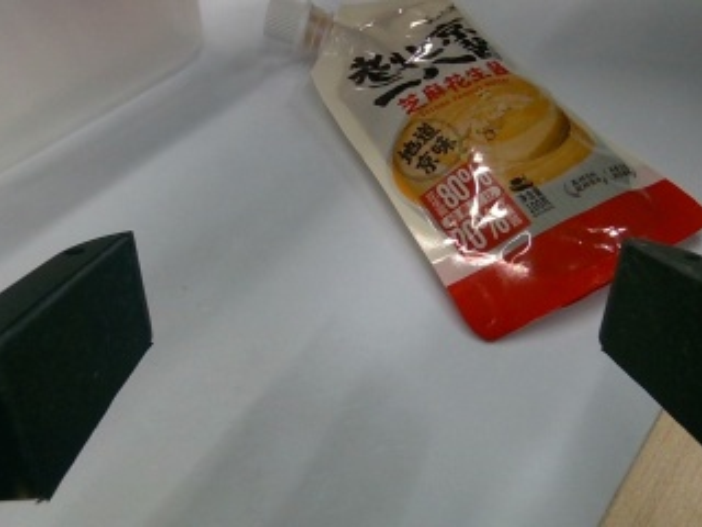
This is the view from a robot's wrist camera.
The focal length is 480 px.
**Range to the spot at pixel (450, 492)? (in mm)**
125 millimeters.

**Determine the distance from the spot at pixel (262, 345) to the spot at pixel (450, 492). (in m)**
0.067 meters.

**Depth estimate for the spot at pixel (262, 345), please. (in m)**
0.146 meters.

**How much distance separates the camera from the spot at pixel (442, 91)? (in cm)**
17.9 centimeters.

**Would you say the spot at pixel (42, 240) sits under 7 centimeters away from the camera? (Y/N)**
N.

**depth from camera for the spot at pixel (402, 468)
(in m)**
0.128 meters.

